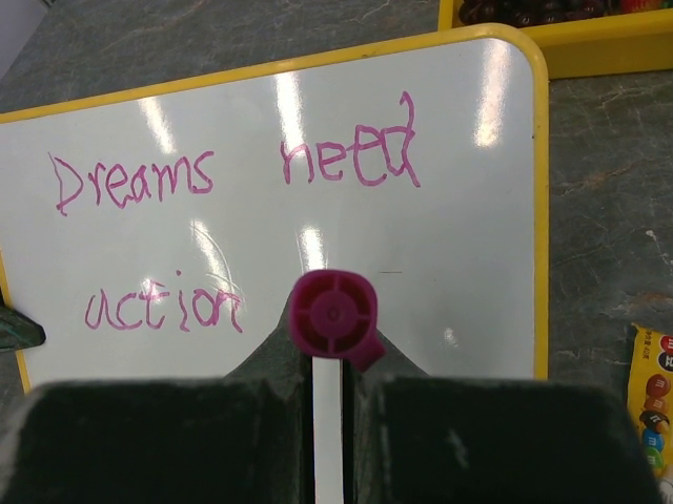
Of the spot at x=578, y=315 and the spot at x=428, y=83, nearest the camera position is the spot at x=428, y=83.
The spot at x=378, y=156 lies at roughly 196 millimeters from the camera.
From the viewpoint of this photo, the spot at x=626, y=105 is 335 millimeters away.
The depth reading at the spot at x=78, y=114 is 243 millimeters.
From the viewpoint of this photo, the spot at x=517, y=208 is 181 millimeters away.
